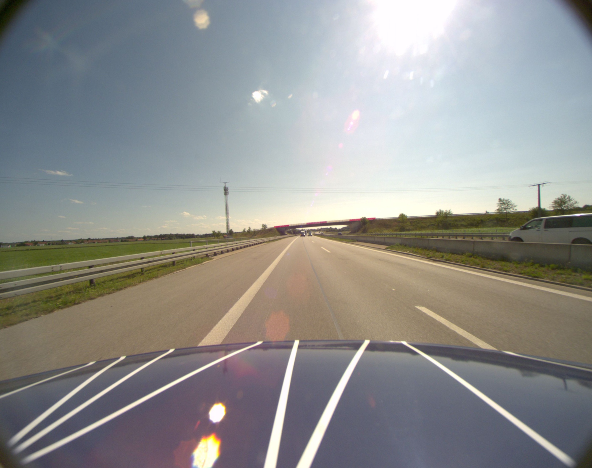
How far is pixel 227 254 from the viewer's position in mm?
16675

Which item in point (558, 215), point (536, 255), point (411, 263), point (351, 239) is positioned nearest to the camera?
point (536, 255)

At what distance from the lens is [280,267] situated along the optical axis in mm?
10048

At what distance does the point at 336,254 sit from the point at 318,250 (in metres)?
3.87

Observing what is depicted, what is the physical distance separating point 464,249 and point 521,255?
2.69 metres

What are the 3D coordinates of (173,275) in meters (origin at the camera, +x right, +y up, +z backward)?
(-5.20, -1.64, -8.77)

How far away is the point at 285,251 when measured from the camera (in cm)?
1864

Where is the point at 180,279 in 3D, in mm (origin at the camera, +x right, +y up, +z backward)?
(-4468, -1646, -7964)

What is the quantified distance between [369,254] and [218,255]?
11.2 m

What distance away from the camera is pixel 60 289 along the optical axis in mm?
5060

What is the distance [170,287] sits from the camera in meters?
6.81

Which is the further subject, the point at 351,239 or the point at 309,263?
the point at 351,239

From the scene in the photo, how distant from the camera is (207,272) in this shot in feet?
30.9

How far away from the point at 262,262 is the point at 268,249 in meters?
9.04

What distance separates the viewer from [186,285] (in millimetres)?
7007

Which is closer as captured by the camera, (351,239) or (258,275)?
(258,275)

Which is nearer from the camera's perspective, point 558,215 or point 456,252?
point 456,252

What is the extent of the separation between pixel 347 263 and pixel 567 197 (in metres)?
119

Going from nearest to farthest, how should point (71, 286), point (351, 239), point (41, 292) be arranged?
point (41, 292) < point (71, 286) < point (351, 239)

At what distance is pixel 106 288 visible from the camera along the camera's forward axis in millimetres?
6725

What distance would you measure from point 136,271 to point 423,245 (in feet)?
51.5

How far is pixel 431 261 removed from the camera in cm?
1088

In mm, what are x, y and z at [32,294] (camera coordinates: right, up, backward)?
(-5830, -1275, -4573)
